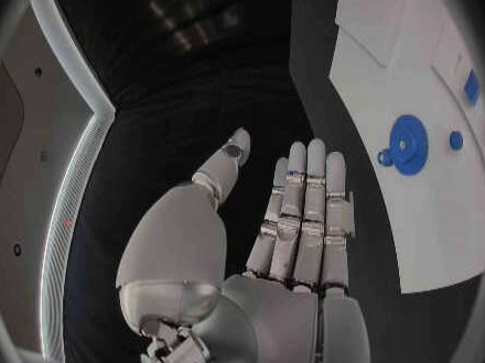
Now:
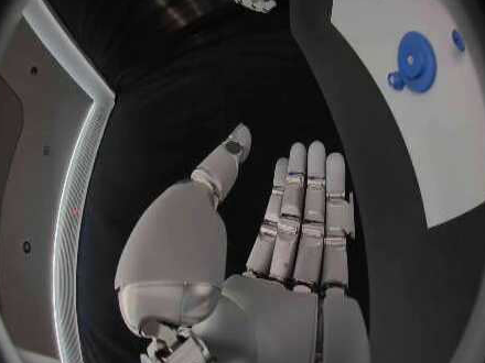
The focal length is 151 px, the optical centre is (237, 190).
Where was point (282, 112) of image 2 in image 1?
[277, 152]
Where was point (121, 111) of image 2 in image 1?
[121, 127]
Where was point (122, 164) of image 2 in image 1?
[118, 182]
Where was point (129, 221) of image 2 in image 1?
[121, 241]
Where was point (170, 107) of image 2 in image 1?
[168, 132]
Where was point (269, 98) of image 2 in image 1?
[265, 136]
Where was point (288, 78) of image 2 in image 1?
[284, 117]
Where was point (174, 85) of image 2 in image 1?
[174, 110]
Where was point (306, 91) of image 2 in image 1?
[301, 132]
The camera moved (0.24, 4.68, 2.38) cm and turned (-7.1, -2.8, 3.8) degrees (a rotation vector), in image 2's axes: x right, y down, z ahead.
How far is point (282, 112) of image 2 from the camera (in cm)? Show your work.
Match in image 1: (277, 152)
Lens distortion: too large to triangulate
Depth by eye ≈ 68.7 cm
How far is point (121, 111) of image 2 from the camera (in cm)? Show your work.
Match in image 1: (121, 127)
Lens distortion: too large to triangulate
Depth by eye ≈ 103.2 cm
